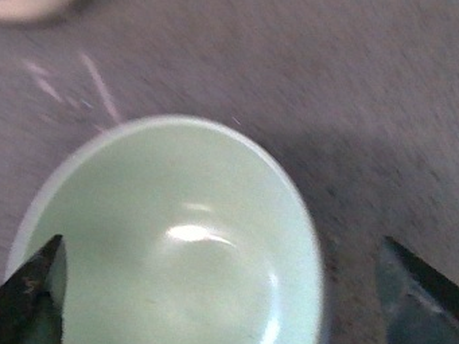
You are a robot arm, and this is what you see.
Approach-axis distance from fingertips to the green bowl at pixel <195, 341>, please.
1. 18.5 cm
2. 9.4 cm
3. 4.8 cm
2.
How far is the green bowl at pixel <195, 341> displaced vertically from the end effector's aim, in the end effector frame?
1. 14.6 cm up
2. 14.6 cm down
2.
